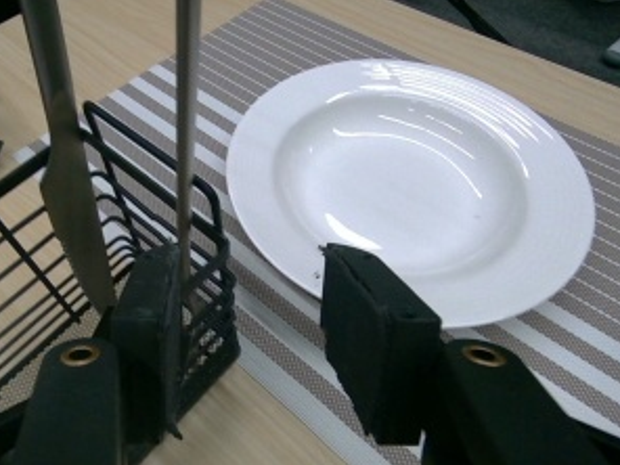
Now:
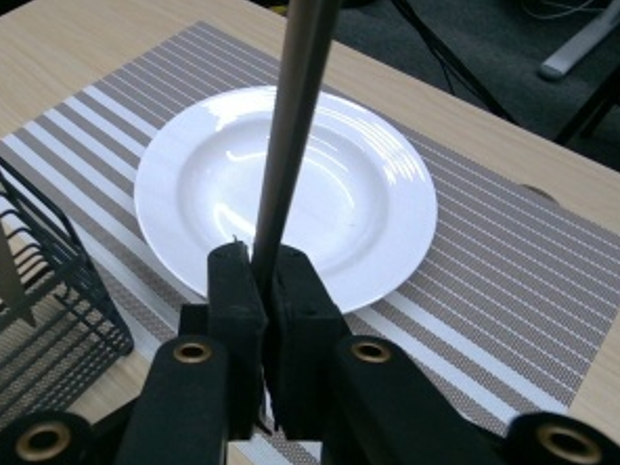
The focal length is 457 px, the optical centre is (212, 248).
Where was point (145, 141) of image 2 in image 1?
[227, 126]
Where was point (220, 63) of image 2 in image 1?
[301, 40]
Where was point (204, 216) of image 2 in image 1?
[305, 204]
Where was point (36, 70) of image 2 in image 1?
[98, 50]
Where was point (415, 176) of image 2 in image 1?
[561, 166]
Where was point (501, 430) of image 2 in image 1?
out of view
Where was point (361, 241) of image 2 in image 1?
[497, 237]
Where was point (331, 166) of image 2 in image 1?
[450, 151]
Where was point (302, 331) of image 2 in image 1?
on the gripper
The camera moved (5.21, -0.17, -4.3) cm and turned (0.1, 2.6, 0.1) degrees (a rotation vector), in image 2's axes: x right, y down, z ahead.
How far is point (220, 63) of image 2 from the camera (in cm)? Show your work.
Match in image 1: (301, 40)
Lens distortion: small
Corrected for the turn = (301, 40) rotated by (-0.1, -2.6, -0.1) degrees = (279, 42)
Parallax in x = 279 − 220 = 59 px
Pixels from centre = 279 − 212 = 67 px
Depth = (focal length × move right − pixels from centre × move ahead) ÷ parallax = (457 × 5.21 − 67 × (-4.3)) ÷ 59 = (2380.97 − (-288.1)) ÷ 59 = 2669.07 ÷ 59 = 45.2 cm
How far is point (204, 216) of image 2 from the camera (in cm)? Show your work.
Match in image 1: (305, 204)
Lens distortion: small
Corrected for the turn = (305, 204) rotated by (-0.1, -2.6, -0.1) degrees = (283, 205)
Parallax in x = 283 − 204 = 79 px
Pixels from centre = 283 − 212 = 71 px
Depth = (focal length × move right − pixels from centre × move ahead) ÷ parallax = (457 × 5.21 − 71 × (-4.3)) ÷ 79 = (2380.97 − (-305.3)) ÷ 79 = 2686.27 ÷ 79 = 34.0 cm
